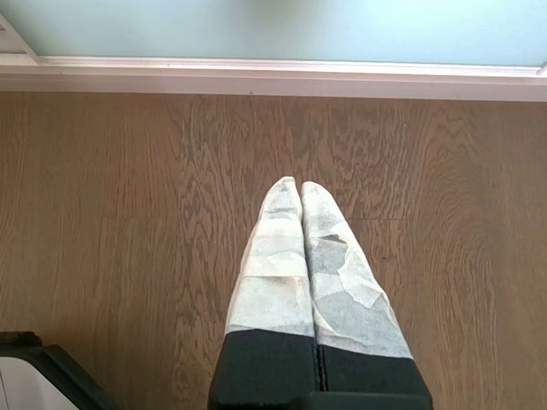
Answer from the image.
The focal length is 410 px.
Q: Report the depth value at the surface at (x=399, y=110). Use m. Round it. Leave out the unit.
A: 0.75
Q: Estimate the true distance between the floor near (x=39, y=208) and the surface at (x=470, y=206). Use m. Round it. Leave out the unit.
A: 0.73
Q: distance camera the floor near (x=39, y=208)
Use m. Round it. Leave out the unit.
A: 0.67
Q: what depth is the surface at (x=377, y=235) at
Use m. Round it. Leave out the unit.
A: 0.70
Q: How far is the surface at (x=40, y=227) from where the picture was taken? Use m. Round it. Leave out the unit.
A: 0.67
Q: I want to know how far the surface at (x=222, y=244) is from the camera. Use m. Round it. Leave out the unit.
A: 0.68
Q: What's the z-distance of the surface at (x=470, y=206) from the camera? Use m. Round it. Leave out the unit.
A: 0.72
